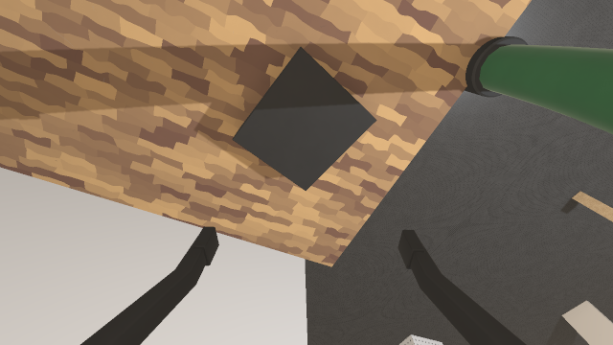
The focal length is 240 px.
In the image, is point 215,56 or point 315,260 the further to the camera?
point 315,260

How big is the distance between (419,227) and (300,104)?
1.565 m

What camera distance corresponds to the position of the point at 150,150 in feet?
1.476

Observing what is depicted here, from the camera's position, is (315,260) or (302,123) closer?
(302,123)

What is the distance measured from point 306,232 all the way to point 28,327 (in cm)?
53.8

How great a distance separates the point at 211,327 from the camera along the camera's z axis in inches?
21.80

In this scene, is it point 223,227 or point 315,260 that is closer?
point 223,227

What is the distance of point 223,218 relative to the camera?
1.750 ft

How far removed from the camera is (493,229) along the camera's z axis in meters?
1.657

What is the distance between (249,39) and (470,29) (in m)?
0.344

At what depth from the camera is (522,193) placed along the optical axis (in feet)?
4.958

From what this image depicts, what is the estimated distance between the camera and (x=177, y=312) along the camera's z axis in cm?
54.8

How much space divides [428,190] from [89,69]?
1.582 metres

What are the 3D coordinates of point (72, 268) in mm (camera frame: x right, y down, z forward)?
(-522, 214, 529)

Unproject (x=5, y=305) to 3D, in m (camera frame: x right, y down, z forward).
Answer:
(-0.556, 0.245, 0.438)

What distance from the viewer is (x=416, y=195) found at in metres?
1.492

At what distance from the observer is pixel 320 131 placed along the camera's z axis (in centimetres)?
37.7
